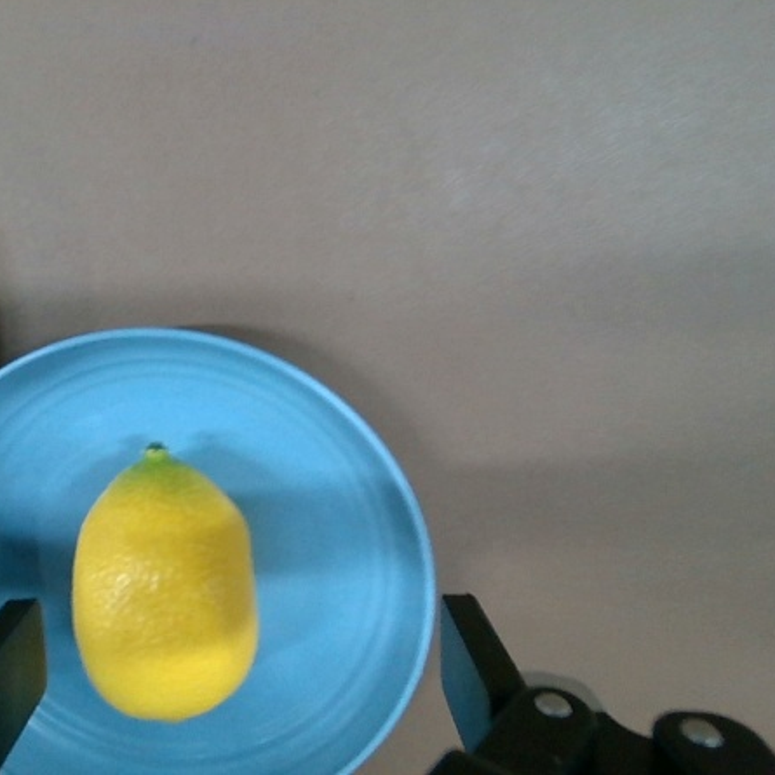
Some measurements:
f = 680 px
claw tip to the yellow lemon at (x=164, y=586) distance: 0.046 m
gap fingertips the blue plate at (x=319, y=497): 0.086 m
